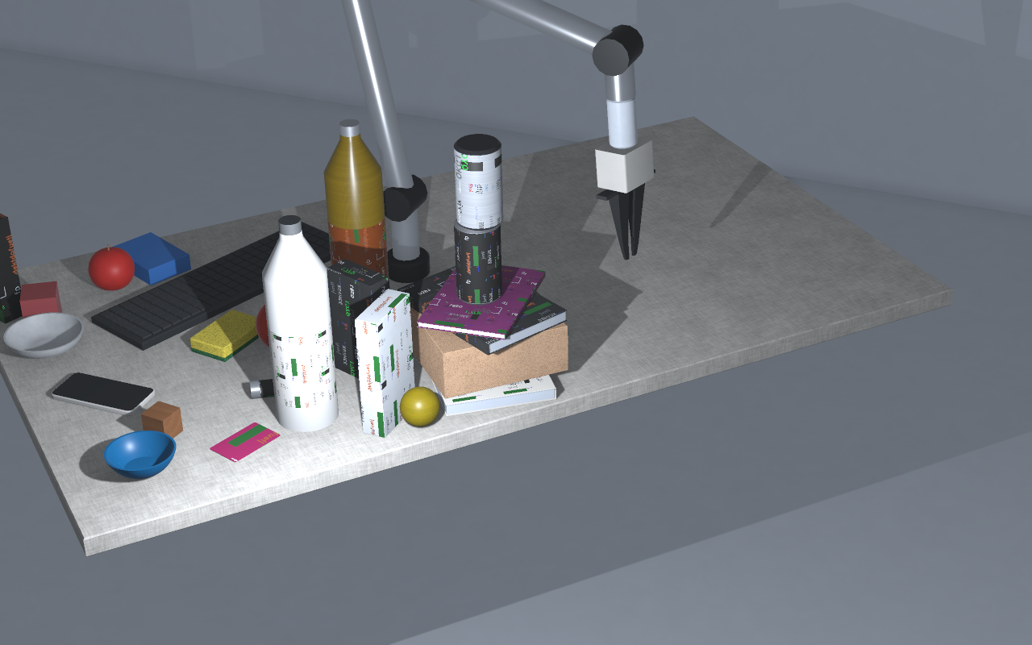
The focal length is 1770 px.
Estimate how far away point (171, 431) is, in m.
2.472
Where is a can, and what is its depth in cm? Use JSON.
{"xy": [478, 264], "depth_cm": 250.8}
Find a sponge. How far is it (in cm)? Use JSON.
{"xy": [226, 336], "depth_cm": 267.5}
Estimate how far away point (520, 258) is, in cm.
292.5
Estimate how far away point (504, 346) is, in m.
2.493
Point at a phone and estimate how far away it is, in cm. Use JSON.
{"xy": [103, 393], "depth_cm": 257.1}
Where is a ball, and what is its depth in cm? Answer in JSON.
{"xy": [419, 406], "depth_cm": 245.8}
